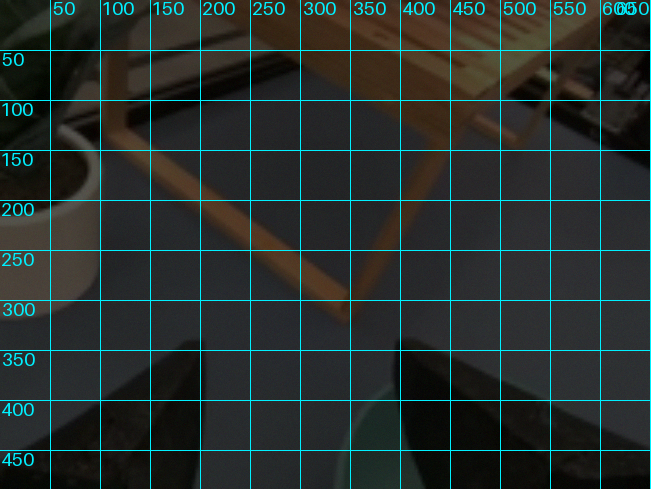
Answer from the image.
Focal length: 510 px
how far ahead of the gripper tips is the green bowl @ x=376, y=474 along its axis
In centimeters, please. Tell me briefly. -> Looks like 9.8 cm.
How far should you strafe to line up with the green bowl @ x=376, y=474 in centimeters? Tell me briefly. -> About 4.7 cm to the right.
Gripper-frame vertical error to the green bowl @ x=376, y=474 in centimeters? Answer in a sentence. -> Shift 11.7 cm down to line up.
